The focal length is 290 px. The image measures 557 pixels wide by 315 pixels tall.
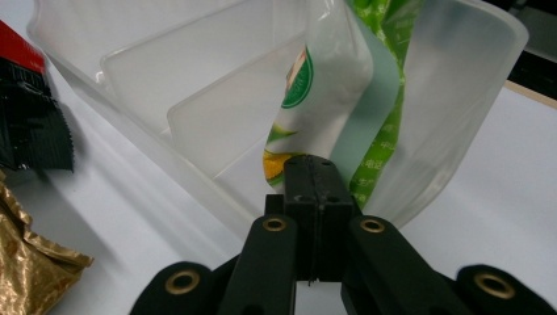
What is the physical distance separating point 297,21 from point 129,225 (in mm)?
170

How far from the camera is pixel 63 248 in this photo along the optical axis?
4.59 inches

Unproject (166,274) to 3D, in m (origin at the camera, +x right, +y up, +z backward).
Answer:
(-0.022, -0.023, -0.055)

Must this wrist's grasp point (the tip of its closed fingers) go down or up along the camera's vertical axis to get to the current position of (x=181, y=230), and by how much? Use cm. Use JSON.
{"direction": "down", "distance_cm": 3.2}

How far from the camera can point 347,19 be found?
70 millimetres

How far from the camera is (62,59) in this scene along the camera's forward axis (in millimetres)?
150

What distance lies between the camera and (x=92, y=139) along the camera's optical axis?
183mm

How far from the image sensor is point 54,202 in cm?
15.5

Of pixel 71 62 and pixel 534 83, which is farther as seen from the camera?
pixel 534 83

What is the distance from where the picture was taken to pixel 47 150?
0.156 metres

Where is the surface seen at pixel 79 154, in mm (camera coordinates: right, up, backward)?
(-123, 2, -176)

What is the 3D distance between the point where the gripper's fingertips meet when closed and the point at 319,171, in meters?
0.024

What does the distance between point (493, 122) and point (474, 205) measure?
0.292 feet

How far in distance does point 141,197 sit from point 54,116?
7.9 cm

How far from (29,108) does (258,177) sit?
14.3cm

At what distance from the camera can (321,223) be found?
0.242ft

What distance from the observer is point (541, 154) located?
20.4cm

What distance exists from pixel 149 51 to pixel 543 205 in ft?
0.819

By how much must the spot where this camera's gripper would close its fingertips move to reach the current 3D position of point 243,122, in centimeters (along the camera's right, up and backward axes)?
(-2.9, 2.6, -5.2)

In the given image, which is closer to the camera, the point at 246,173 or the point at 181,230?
the point at 181,230

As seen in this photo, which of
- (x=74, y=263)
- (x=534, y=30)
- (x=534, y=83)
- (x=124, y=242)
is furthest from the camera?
(x=534, y=83)

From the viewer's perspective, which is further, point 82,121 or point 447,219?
point 82,121

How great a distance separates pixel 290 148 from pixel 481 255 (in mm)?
134

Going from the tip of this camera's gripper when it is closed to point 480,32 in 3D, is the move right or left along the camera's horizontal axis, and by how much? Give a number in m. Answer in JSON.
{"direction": "right", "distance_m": 0.089}

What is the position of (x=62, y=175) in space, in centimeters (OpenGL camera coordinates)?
(-12.6, -1.0, -16.5)

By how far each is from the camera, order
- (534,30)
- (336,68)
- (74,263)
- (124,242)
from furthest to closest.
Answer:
(534,30), (124,242), (74,263), (336,68)

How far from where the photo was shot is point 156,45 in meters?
0.151
